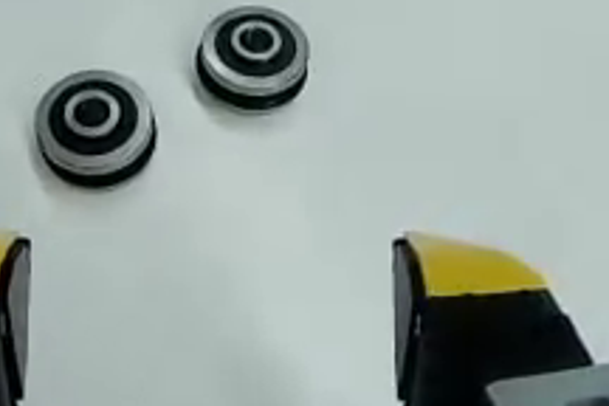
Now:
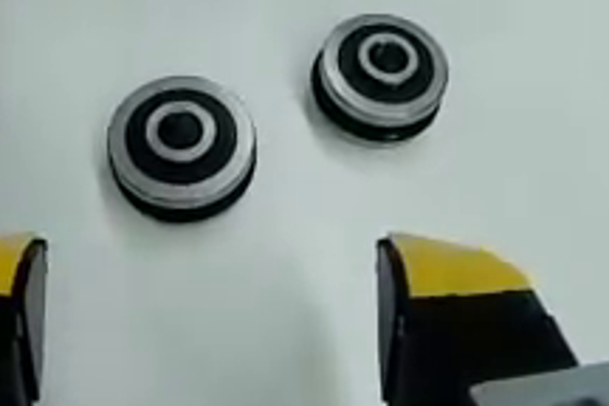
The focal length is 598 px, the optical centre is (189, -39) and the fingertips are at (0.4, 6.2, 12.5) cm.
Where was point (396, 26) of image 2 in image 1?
[262, 15]
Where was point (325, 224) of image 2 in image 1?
[222, 182]
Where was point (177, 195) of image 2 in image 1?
[94, 164]
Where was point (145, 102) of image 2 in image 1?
[62, 93]
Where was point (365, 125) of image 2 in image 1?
[242, 96]
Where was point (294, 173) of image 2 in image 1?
[188, 140]
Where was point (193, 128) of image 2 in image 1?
[101, 110]
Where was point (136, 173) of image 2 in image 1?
[60, 148]
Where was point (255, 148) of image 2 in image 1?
[153, 121]
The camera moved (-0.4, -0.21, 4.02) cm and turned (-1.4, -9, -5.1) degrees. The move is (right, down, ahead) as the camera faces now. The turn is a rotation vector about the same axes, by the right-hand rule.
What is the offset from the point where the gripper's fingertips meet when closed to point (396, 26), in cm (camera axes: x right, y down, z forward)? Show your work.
Match in image 1: (262, 15)
Lens distortion: too large to triangulate
Depth by eye ≈ 18.6 cm
Right of the camera ≈ 6.7 cm
Down from the camera ≈ 2.1 cm
From the fingertips = (right, down, depth) - fingertips = (6.7, 2.1, 18.6) - (0.4, 6.2, 12.5) = (6.3, -4.1, 6.1) cm
Would closing now pinch that exact spot? no
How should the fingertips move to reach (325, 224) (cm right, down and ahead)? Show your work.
Match in image 1: (222, 182)
Lens distortion: too large to triangulate
Depth by eye ≈ 15.6 cm
Right of the camera ≈ 3.9 cm
Down from the camera ≈ 7.5 cm
From the fingertips = (right, down, depth) - fingertips = (3.9, 7.5, 15.6) - (0.4, 6.2, 12.5) = (3.5, 1.3, 3.1) cm
Would closing now pinch that exact spot? no
